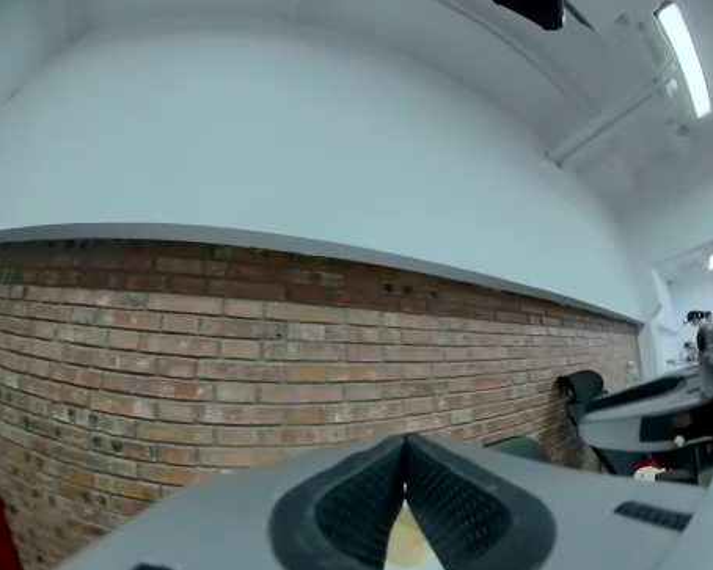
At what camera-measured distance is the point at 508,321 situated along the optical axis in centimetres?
91.0

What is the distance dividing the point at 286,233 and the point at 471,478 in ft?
2.09

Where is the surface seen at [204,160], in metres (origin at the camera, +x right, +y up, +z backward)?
(-0.449, 0.369, -0.635)

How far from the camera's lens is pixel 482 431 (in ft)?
2.26

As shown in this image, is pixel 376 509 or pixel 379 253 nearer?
pixel 376 509

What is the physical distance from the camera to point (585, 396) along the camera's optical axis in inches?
28.33

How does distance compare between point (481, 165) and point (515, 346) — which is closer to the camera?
point (515, 346)

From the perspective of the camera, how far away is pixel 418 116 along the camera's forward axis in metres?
1.02

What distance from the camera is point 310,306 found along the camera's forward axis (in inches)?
27.97

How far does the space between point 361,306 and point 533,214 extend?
1.07 meters

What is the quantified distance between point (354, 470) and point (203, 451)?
687mm

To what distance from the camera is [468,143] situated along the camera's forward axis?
1.08 metres

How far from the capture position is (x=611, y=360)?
3.752ft

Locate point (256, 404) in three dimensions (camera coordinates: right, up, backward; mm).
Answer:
(-276, -307, -574)

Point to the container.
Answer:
(404, 540)

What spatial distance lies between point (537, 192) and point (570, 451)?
1.56 meters

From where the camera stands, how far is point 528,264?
2.905ft

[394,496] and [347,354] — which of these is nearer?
[394,496]
